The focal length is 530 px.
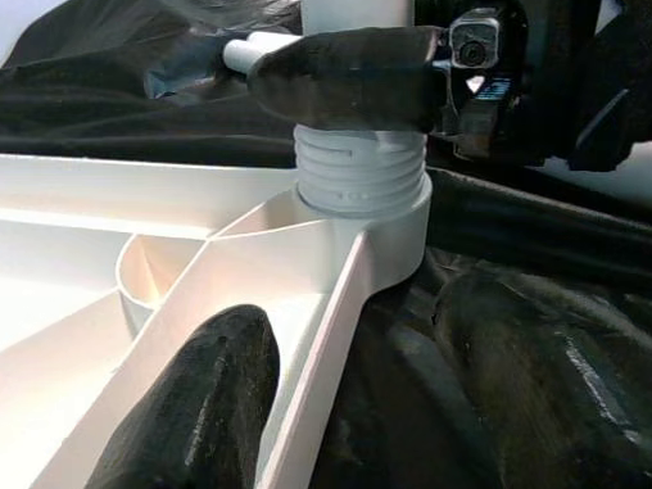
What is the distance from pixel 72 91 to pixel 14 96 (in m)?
0.04

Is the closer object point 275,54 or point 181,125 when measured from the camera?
point 275,54

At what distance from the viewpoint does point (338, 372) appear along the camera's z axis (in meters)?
0.16

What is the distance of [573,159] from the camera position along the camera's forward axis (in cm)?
13.6

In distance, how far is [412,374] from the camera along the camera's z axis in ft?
0.56

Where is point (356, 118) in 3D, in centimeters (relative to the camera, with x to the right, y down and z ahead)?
(0.9, -3.7, 15.4)

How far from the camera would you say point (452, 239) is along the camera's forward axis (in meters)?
0.22

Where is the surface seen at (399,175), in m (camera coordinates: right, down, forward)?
(0.025, -0.024, 0.180)

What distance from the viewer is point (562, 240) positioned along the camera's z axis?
21.5 centimetres

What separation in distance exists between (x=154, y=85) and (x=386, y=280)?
262 mm

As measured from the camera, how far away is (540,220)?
0.730 ft

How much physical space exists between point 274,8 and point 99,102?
0.25 m

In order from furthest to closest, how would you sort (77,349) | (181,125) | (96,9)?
(96,9), (181,125), (77,349)

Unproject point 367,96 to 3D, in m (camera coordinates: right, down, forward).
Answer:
(0.012, -0.041, 0.146)

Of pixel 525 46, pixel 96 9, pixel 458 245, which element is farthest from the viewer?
pixel 96 9

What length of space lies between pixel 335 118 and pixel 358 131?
0.01 m

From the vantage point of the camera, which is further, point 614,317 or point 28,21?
point 28,21

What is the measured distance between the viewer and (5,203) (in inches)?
9.23

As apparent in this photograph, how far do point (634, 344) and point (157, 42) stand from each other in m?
0.39

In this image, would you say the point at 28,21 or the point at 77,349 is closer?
the point at 77,349

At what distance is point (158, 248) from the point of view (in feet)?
0.61

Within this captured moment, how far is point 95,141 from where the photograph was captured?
29.9 centimetres

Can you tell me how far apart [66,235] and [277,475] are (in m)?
0.14
